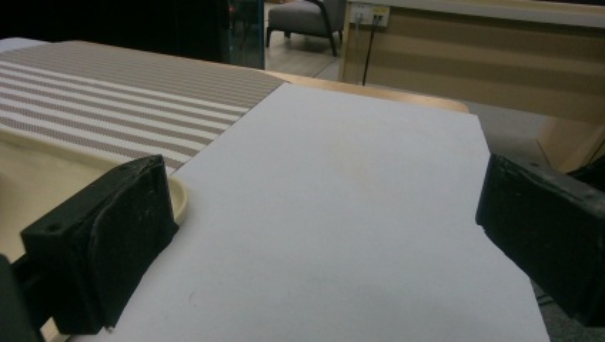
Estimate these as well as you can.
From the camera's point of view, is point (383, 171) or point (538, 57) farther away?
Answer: point (538, 57)
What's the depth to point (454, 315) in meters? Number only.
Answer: 0.164
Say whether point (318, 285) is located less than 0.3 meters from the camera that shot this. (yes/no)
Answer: yes
